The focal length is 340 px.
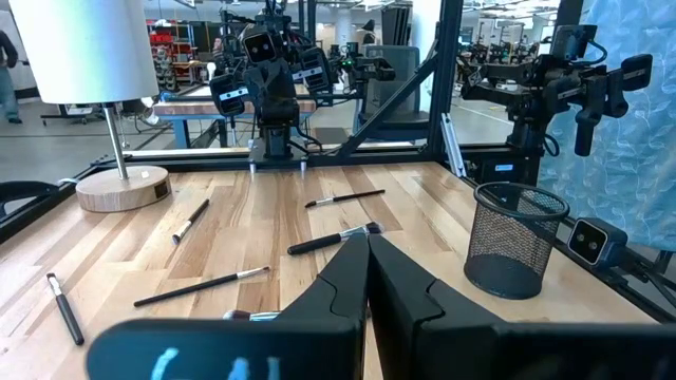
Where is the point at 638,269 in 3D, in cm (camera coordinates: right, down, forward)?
(31.6, 8.1, 35.9)

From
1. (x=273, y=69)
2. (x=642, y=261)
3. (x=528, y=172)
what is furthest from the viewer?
(x=528, y=172)

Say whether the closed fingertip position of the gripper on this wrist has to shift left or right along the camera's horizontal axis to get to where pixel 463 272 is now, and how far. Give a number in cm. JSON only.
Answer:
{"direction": "right", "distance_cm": 13.3}

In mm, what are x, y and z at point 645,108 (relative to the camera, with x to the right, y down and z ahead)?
(1745, -488, 1935)

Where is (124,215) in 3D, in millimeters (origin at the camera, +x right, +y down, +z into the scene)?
(-336, 35, 527)

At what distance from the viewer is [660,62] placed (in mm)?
1785

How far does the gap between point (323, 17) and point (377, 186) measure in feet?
11.812

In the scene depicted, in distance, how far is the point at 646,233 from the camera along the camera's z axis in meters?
1.915

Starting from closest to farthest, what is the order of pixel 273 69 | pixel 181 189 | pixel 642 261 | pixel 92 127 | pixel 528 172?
pixel 642 261 → pixel 273 69 → pixel 181 189 → pixel 528 172 → pixel 92 127

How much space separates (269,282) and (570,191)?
266.4 cm

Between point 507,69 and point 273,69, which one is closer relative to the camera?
point 273,69

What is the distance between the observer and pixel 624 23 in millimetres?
1919

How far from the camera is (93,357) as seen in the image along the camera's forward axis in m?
0.035

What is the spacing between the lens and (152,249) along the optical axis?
17.24 inches

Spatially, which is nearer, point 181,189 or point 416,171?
point 181,189

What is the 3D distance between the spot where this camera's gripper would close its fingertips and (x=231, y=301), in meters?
0.284

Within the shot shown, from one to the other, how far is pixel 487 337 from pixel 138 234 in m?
0.529

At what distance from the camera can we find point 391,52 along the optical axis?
83.64 inches

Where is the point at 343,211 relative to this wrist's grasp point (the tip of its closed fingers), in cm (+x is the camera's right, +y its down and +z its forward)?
(-0.5, 1.0, 43.8)

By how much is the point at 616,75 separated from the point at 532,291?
1.702 feet

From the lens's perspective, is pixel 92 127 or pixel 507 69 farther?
pixel 92 127

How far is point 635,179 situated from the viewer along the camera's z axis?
6.513 feet

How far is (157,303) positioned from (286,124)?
46.1 centimetres

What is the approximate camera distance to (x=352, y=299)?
0.064 m

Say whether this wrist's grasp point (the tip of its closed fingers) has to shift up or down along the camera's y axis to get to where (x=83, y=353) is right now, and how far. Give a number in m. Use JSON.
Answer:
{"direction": "down", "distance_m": 0.117}

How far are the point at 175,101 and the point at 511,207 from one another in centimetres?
183.7

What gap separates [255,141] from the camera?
2.574 ft
